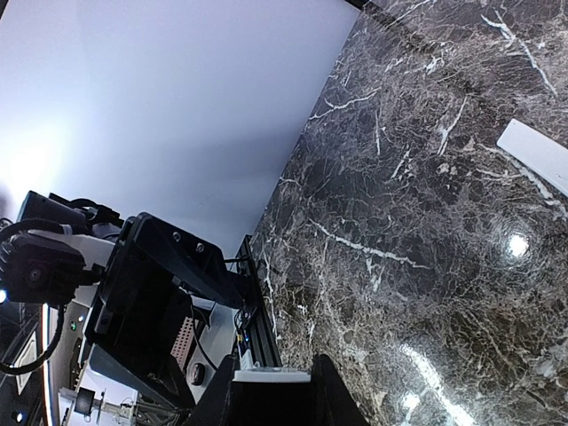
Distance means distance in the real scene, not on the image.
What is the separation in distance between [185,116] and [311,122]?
11.96 inches

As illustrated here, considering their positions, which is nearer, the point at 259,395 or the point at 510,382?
the point at 259,395

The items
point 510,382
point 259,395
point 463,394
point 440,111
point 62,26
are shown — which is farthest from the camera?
point 62,26

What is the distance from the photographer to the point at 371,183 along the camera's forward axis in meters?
0.376

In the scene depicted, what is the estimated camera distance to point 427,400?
0.185 meters

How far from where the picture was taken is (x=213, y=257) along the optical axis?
0.200 m

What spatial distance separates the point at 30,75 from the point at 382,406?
3.231ft

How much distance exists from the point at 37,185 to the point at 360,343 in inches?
34.48

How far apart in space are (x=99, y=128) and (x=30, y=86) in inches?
10.05

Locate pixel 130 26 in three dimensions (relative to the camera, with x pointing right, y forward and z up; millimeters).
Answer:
(-358, 592, 462)

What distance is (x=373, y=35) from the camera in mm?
521

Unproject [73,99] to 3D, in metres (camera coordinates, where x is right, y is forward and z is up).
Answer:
(-0.519, 0.624, 0.292)

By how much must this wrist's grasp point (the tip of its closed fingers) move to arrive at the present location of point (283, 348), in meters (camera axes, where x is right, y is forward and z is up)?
(0.012, 0.330, -0.148)

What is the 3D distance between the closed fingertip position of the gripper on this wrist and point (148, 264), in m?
0.130

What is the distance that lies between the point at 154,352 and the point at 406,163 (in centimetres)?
31.1

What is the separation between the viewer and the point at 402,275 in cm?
27.0

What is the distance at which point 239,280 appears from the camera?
2.108 feet

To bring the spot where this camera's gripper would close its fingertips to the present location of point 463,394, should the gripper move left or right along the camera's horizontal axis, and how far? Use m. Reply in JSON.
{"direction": "right", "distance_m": 0.133}

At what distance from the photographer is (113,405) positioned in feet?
8.013

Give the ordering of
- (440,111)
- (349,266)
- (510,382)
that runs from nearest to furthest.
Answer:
(510,382), (440,111), (349,266)

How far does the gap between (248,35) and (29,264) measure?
2.335ft

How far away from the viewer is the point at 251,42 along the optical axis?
2.183ft

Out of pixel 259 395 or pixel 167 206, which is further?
pixel 167 206

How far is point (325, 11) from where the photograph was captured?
2.190 feet

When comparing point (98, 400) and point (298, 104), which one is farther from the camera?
point (98, 400)

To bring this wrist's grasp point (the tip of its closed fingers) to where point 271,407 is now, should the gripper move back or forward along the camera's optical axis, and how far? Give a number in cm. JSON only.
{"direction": "back", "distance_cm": 2.6}

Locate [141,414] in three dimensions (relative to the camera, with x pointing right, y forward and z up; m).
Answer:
(-1.502, 2.674, -2.244)
